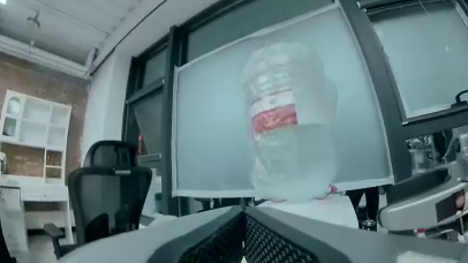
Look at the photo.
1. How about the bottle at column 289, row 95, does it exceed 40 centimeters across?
No.
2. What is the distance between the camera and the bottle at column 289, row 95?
Roughly 43.6 centimeters.
